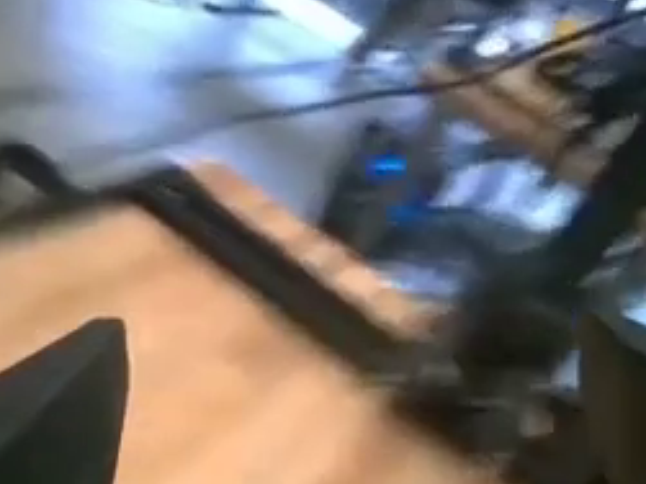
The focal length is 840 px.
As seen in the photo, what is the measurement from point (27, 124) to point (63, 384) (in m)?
2.87

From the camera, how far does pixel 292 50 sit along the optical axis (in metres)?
4.94

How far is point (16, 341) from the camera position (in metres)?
0.60

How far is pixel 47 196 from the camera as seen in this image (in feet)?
2.40

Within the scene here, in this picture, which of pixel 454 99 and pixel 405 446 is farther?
pixel 454 99

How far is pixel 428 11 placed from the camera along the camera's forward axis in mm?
4760

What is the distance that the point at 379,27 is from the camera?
489.4cm

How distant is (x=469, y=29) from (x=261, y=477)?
4.41 m

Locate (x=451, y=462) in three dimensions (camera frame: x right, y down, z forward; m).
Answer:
(0.108, 0.186, 0.720)

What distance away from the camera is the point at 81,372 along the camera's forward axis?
86mm

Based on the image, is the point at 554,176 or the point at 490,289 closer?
the point at 490,289

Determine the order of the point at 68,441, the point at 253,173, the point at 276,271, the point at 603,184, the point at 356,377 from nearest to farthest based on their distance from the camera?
the point at 68,441, the point at 603,184, the point at 356,377, the point at 276,271, the point at 253,173

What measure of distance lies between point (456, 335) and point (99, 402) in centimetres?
65.3

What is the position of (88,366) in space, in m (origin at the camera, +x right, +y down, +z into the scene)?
(-0.025, 0.013, 0.088)

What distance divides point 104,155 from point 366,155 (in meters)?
0.90

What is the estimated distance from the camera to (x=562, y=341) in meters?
0.67

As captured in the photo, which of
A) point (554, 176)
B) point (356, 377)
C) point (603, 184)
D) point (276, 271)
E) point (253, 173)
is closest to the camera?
point (603, 184)

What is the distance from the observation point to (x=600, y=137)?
6.717ft

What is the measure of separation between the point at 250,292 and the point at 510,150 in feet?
4.26

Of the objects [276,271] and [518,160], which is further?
[518,160]

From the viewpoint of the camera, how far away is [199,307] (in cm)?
73.8

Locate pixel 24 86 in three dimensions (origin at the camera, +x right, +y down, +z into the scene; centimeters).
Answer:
(-109.4, -57.0, 297.8)

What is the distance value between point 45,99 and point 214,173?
222.9 cm
